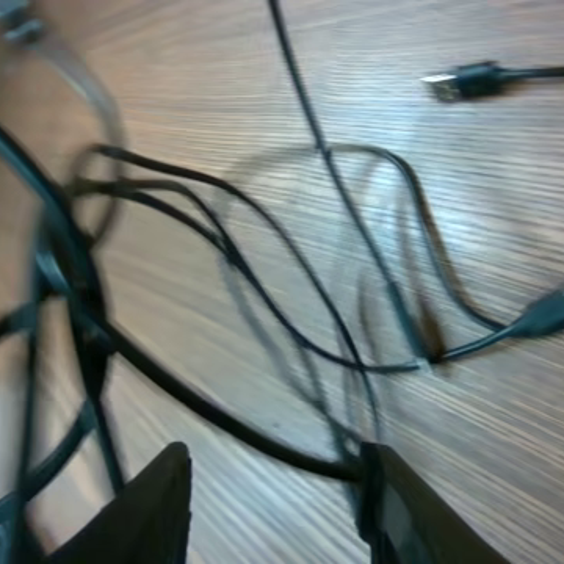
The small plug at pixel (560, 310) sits 135 mm from the gripper's fingertips.
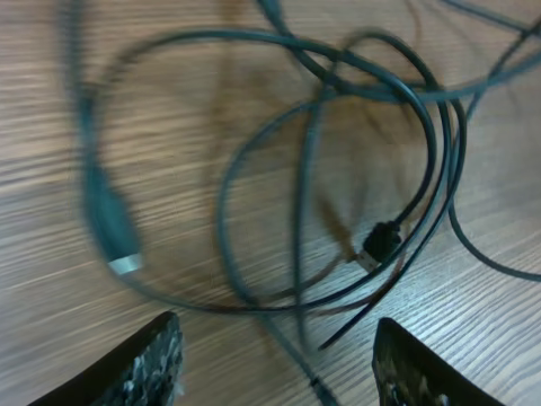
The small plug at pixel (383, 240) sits 125 mm from the gripper's fingertips.
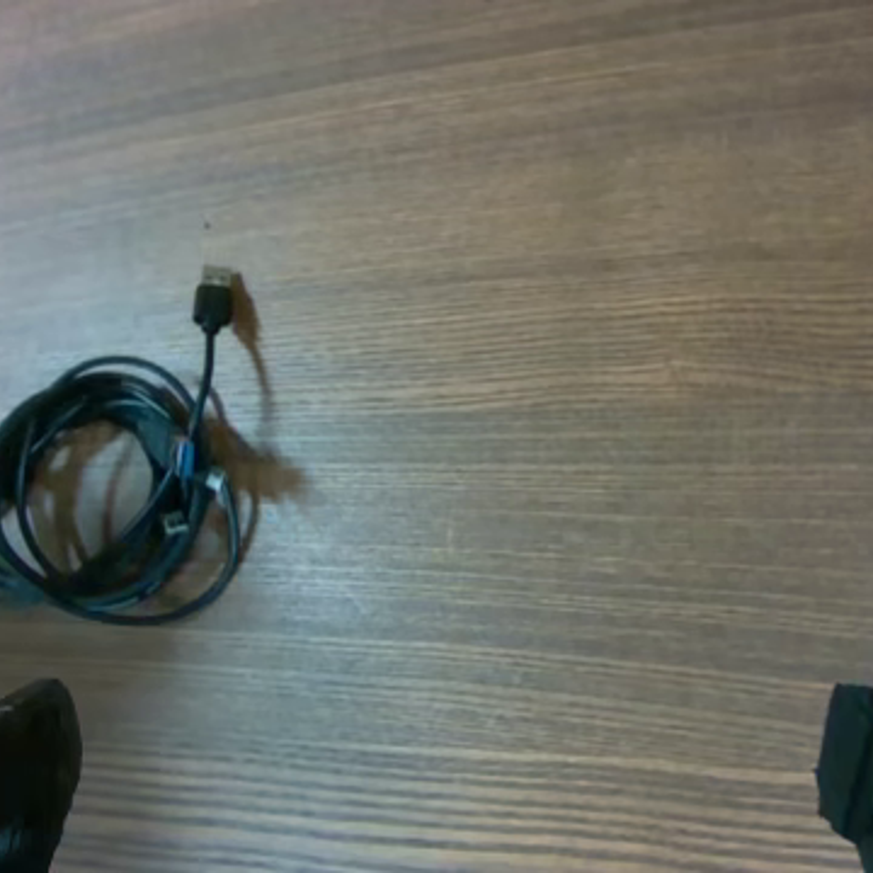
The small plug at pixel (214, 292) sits 265 mm from the gripper's fingertips.
